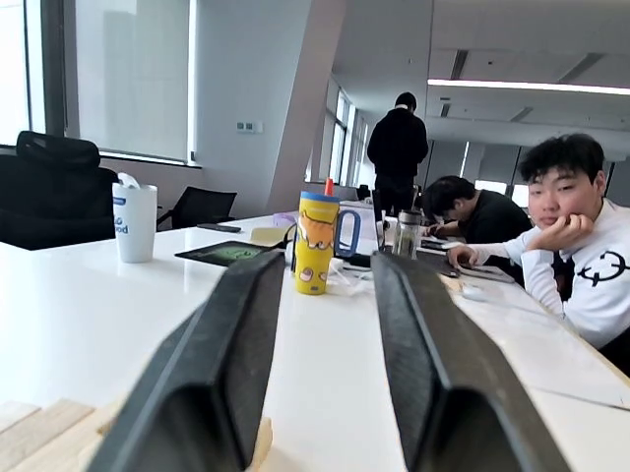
[INFO] the spot at pixel (152, 262) observed depth: 0.701 m.
[INFO] depth of the spot at pixel (226, 241): 1.013 m.
[INFO] farther item, the spot at pixel (536, 169) vs the spot at pixel (609, 411): The spot at pixel (536, 169).
[INFO] the spot at pixel (463, 314) distance from lens: 0.064 m.
